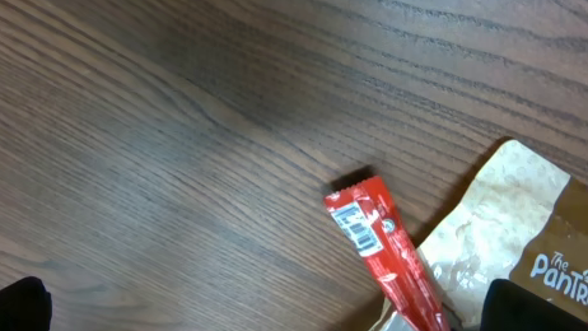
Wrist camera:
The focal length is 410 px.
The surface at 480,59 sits 20.6 cm from the camera.
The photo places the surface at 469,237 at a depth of 23.8 cm.
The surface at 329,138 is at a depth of 22.6 cm.
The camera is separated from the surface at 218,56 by 20.5 cm.
